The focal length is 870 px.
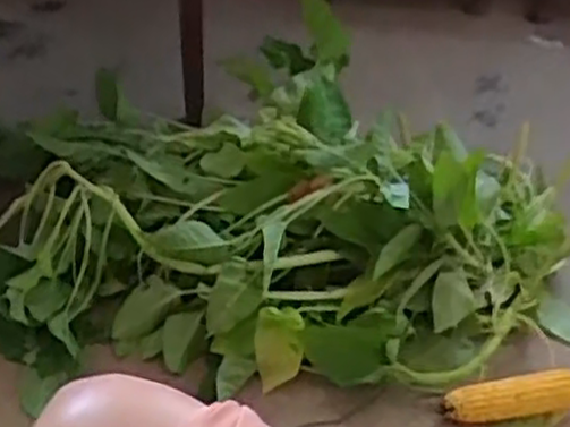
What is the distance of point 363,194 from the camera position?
1167 mm

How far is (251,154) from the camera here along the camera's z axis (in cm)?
115.6

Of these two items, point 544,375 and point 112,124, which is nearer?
point 544,375

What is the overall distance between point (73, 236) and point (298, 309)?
1.005 feet

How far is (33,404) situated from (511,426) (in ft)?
1.92

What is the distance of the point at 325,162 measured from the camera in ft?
3.83

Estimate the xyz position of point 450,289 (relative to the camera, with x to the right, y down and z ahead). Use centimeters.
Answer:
(21.7, 10.3, 119.7)

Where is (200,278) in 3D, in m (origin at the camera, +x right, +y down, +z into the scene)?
(-0.109, 0.082, 1.099)

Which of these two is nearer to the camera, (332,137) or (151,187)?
(151,187)

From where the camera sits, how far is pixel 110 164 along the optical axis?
1251 millimetres

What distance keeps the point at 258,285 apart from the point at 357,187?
0.635ft

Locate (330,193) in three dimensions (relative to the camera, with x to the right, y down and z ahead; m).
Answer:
(0.056, -0.025, 1.147)

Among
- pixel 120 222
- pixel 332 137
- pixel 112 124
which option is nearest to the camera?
pixel 120 222

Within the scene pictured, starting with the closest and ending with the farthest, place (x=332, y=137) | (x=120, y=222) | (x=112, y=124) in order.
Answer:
(x=120, y=222)
(x=332, y=137)
(x=112, y=124)

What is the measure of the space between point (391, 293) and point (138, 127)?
1.468 ft

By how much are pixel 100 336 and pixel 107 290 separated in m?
0.07

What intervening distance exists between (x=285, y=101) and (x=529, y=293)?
437 millimetres

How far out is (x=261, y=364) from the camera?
1.08m

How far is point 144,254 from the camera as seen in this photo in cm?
108.5

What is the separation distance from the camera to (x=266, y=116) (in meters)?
1.28

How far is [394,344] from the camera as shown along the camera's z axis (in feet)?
3.61

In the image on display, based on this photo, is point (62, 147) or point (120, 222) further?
point (62, 147)

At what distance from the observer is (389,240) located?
45.53 inches
